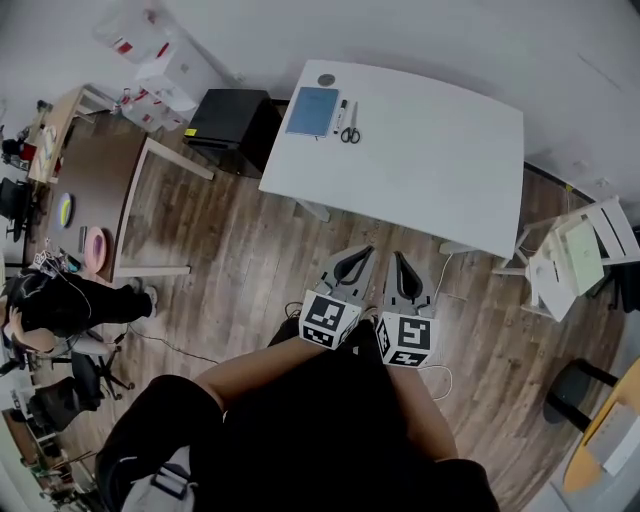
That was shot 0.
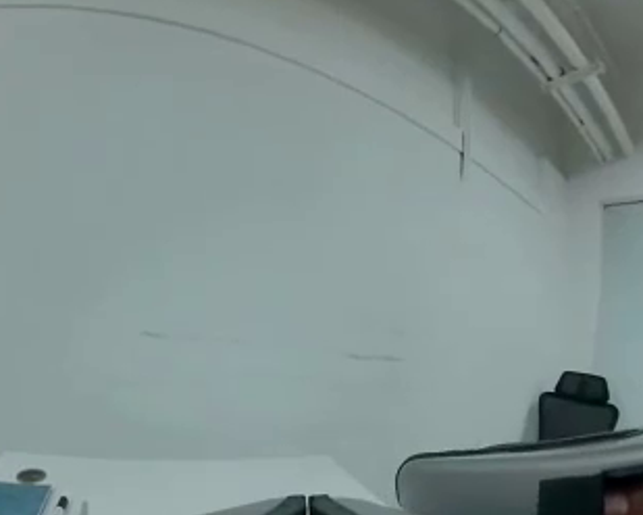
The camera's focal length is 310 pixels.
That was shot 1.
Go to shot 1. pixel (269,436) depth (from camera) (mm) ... 957
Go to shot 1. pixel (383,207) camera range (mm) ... 1316
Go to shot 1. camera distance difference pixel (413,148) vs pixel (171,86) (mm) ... 460
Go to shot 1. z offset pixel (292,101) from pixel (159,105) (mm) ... 226
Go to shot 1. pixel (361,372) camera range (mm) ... 1166
